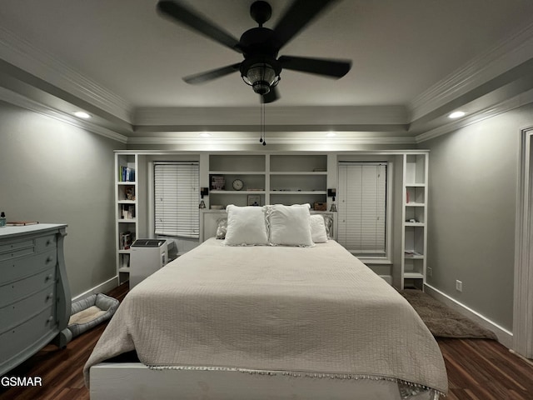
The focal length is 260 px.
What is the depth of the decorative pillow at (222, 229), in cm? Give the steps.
Edges: (223, 218), (220, 239)
Real size ≈ 28.1 cm
Size in the image = √((223 − 220)² + (239 − 218)²) = 21 px
Distance = focal length × real size ÷ size in the image = 260 × 28.1 ÷ 21 = 347.9 cm
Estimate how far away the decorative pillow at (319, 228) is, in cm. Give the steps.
Edges: (316, 214), (320, 243)
Real size ≈ 36.2 cm
Size in the image = √((320 − 316)² + (243 − 214)²) = 29 px
Distance = focal length × real size ÷ size in the image = 260 × 36.2 ÷ 29 = 324.6 cm
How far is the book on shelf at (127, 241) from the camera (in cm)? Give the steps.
Edges: (126, 231), (126, 249)
Real size ≈ 27.1 cm
Size in the image = 249 − 231 = 18 px
Distance = focal length × real size ÷ size in the image = 260 × 27.1 ÷ 18 = 391.4 cm
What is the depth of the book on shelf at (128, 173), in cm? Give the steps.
Edges: (127, 166), (127, 182)
Real size ≈ 22.3 cm
Size in the image = 182 − 166 = 16 px
Distance = focal length × real size ÷ size in the image = 260 × 22.3 ÷ 16 = 362.4 cm
